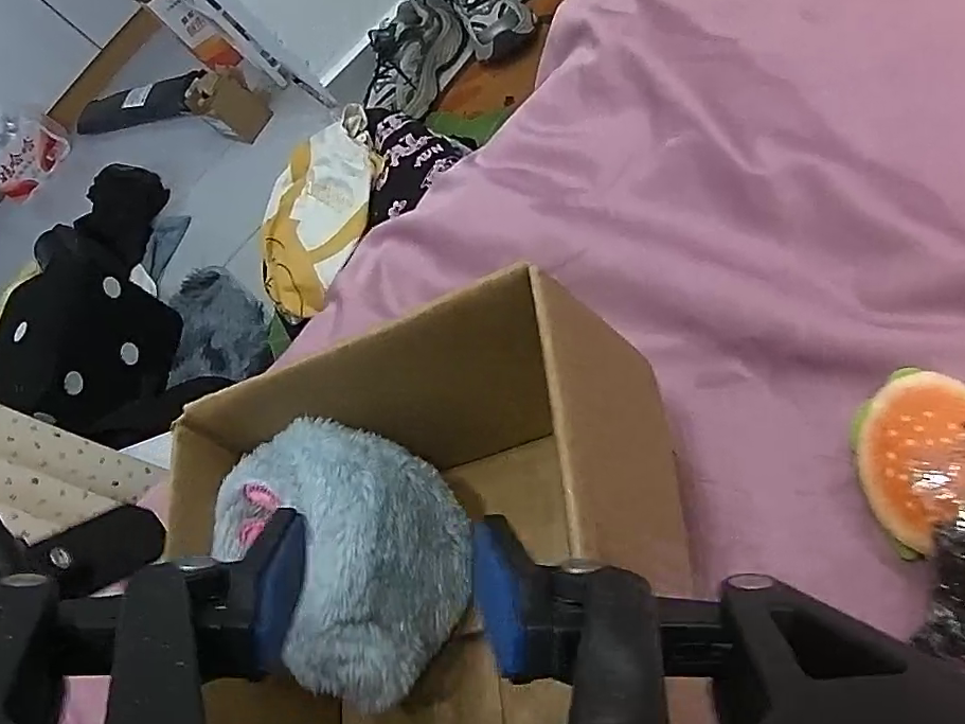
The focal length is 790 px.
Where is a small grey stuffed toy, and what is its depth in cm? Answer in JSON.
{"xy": [386, 590], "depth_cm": 24.1}
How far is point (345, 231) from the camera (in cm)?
96.2
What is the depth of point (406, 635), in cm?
24.3
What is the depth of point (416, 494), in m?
0.261
